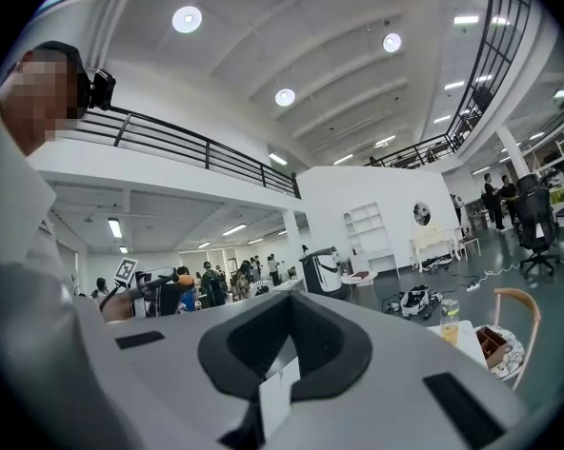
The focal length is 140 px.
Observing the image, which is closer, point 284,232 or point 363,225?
point 363,225

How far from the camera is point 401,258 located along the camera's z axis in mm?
2706

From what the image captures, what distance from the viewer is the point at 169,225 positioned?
3288mm

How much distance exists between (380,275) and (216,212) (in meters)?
4.187

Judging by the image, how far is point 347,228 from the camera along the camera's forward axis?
3463 mm

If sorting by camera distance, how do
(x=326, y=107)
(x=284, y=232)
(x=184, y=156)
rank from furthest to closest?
1. (x=284, y=232)
2. (x=326, y=107)
3. (x=184, y=156)

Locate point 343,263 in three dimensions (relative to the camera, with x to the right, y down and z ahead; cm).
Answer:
(142.8, 90.2, 313.9)

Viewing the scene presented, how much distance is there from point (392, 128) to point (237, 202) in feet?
27.737

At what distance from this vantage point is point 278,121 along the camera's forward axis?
16.114 ft

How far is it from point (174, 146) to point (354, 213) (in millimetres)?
4077

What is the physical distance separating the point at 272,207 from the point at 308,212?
138.2 centimetres

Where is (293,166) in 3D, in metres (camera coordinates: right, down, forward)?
(0.519, -2.671, 6.185)

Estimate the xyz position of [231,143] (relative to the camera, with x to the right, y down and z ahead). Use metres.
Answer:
(-1.226, -1.960, 3.106)

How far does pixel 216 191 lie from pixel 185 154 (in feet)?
2.939

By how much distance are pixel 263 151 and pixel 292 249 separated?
298.4 cm

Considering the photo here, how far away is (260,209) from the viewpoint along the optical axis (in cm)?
381.9

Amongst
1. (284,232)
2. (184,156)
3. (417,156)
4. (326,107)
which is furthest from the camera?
(284,232)

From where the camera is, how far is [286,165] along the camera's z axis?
624.1 cm

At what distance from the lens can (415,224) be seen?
2.529 meters

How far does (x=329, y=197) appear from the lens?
3.808 m

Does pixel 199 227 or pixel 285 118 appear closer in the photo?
pixel 199 227

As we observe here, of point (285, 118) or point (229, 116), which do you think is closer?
point (229, 116)

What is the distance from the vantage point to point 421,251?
2.392m
